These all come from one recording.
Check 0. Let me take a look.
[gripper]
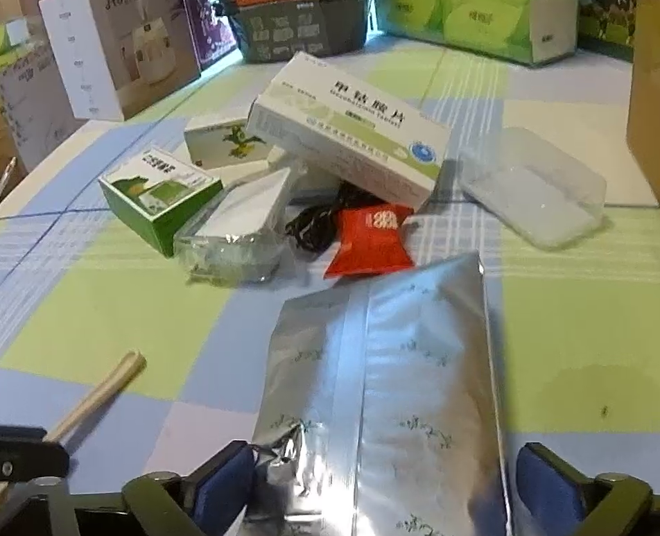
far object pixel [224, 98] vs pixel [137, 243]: pixel [224, 98]
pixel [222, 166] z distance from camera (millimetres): 421
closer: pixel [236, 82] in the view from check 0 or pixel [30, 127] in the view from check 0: pixel [236, 82] in the view from check 0
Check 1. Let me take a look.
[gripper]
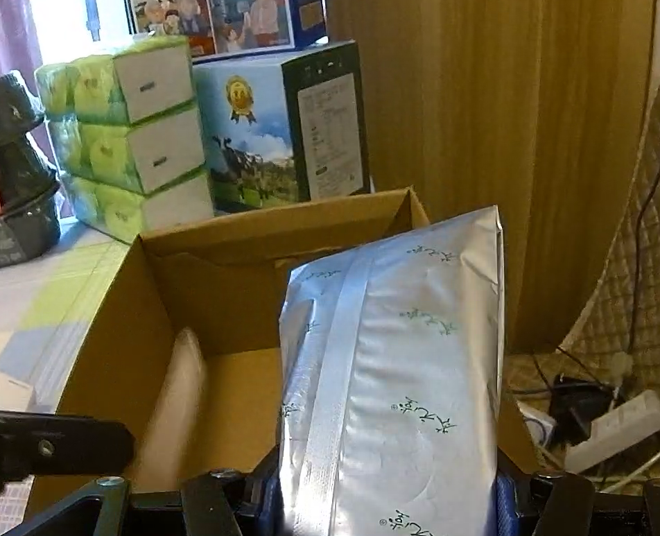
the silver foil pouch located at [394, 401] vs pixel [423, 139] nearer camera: silver foil pouch located at [394, 401]
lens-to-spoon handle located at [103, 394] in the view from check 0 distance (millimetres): 238
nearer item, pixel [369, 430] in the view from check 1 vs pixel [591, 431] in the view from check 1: pixel [369, 430] in the view from check 1
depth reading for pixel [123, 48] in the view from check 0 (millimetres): 539
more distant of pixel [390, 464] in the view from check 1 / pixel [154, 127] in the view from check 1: pixel [154, 127] in the view from check 1
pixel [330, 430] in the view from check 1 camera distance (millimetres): 115
